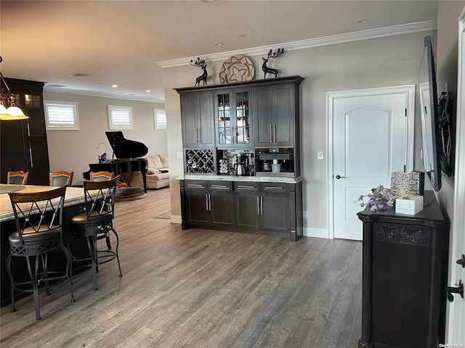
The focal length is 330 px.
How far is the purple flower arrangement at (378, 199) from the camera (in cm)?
234.0
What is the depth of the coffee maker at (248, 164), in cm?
536.3
